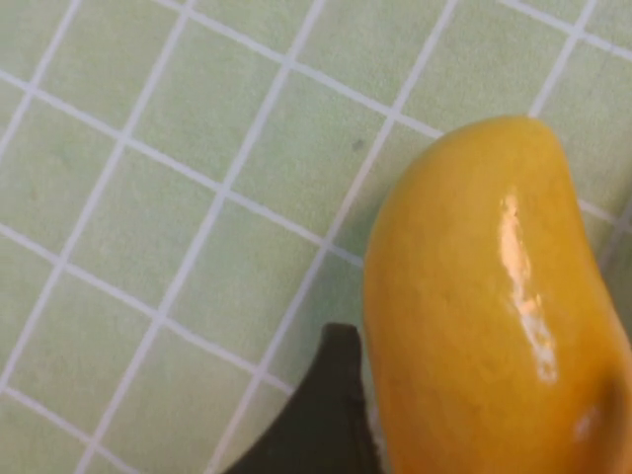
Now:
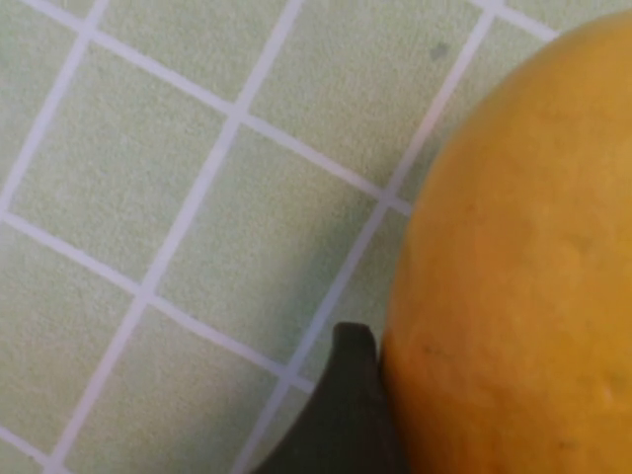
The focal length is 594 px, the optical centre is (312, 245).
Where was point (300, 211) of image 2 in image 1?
[266, 256]
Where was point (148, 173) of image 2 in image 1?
[163, 232]
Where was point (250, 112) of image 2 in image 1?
[232, 189]
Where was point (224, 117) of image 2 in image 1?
[214, 193]
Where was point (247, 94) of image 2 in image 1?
[230, 177]
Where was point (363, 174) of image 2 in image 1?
[310, 229]
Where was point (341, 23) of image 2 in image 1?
[292, 129]
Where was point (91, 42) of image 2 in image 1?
[126, 146]
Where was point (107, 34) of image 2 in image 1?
[137, 140]
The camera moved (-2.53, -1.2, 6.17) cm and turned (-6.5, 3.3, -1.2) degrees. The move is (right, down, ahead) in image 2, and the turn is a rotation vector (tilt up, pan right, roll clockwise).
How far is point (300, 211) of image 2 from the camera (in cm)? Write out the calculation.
Same point in image 1: (266, 256)
Lens distortion: small
With the camera's turn undone = (266, 256) rotated by (6.5, -3.3, 1.2) degrees = (232, 187)
Disparity in x = 232 - 300 = -68 px
Pixels from centre = 232 - 312 = -80 px
Depth = (focal length · move right - pixels from centre · move ahead) / disparity = (594 · (-2.53) - (-80) · 6.17) / (-68) = (-1502.82 - (-493.6)) / (-68) = -1009.22 / (-68) = 14.8 cm
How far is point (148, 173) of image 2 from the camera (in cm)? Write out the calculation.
Same point in image 1: (163, 232)
Lens distortion: small
With the camera's turn undone = (163, 232) rotated by (6.5, -3.3, 1.2) degrees = (125, 160)
Disparity in x = 125 - 148 = -23 px
Pixels from centre = 125 - 312 = -187 px
Depth = (focal length · move right - pixels from centre · move ahead) / disparity = (594 · (-2.53) - (-187) · 6.17) / (-23) = (-1502.82 - (-1153.79)) / (-23) = -349.03 / (-23) = 15.2 cm
